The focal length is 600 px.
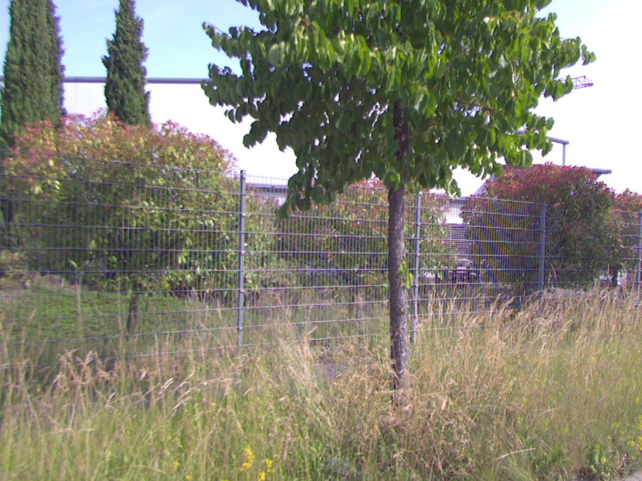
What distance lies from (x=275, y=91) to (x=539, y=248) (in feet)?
23.2

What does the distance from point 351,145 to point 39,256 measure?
3.60m

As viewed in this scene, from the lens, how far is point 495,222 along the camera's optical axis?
379 inches

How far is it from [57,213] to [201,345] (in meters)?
2.04

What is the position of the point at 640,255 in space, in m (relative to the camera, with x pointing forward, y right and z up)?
(10.30, 5.75, -0.26)

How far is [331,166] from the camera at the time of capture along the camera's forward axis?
416 centimetres

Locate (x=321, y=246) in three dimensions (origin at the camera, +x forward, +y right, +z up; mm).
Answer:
(7777, 19, -69)

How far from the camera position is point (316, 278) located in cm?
827

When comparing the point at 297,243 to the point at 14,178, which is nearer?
the point at 14,178

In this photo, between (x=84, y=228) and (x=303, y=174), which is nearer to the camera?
(x=303, y=174)

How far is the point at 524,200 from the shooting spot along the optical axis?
31.5 ft

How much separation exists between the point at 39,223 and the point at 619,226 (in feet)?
36.2

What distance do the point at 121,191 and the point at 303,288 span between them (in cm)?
309

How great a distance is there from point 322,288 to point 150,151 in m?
2.82

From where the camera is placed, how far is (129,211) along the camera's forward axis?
6096 mm

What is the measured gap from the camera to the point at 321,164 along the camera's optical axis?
13.3 ft

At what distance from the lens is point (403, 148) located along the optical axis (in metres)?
4.23

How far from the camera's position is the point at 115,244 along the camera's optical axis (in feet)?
21.8

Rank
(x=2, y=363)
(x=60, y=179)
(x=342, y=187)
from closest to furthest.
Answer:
1. (x=342, y=187)
2. (x=2, y=363)
3. (x=60, y=179)

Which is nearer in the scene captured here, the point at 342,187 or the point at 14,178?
the point at 342,187

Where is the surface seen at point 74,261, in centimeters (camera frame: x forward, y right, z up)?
(625, -243, -21)

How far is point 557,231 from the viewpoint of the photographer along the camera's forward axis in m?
9.38

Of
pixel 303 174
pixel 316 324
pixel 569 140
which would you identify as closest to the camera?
pixel 303 174
